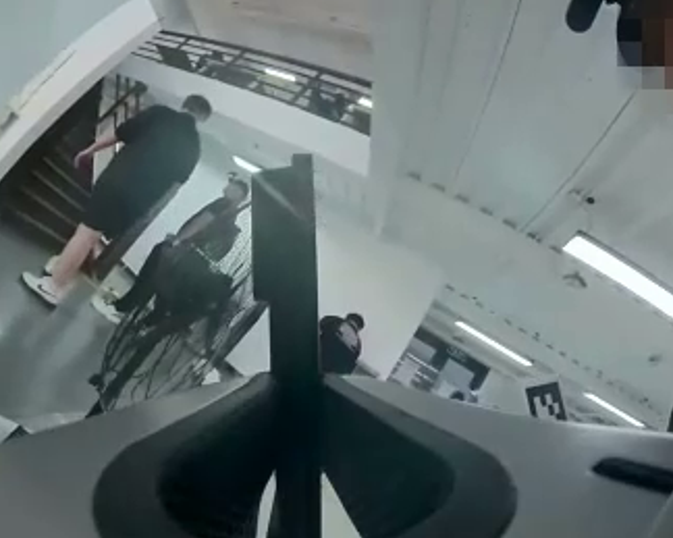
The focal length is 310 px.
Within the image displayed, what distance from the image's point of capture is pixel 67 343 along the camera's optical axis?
2.001 m

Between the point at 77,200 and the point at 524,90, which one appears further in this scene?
the point at 77,200

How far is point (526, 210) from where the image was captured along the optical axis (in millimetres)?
2387

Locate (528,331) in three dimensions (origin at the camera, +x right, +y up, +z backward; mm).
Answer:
(2644, -910, -4128)

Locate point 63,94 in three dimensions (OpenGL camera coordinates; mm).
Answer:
(-1936, 1196, -1502)

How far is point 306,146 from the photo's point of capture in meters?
2.929

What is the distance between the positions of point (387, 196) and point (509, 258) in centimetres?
126.8

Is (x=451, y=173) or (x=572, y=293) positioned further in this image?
(x=572, y=293)

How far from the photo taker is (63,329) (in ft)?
6.553

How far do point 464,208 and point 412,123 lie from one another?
3.140 ft

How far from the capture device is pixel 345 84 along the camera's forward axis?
353.5cm

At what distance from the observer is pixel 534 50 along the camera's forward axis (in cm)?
130.3

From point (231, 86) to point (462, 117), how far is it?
110.18 inches

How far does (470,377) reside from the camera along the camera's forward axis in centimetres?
522.4

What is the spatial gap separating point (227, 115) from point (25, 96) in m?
2.082

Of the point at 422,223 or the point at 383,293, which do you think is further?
the point at 383,293

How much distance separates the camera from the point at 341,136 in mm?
2931
